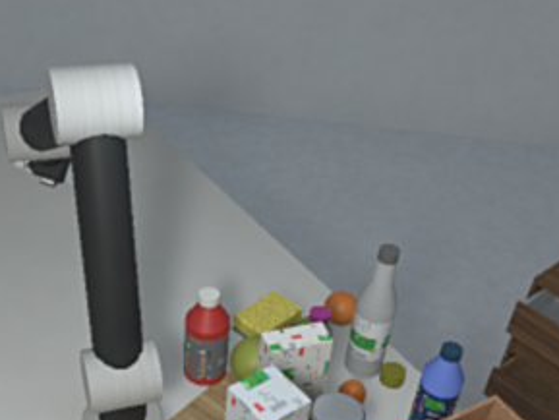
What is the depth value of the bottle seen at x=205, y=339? ~107.5 cm.
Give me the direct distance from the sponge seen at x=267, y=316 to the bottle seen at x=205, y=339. ~18.1 cm.
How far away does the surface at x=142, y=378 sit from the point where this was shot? ~94.4 cm.
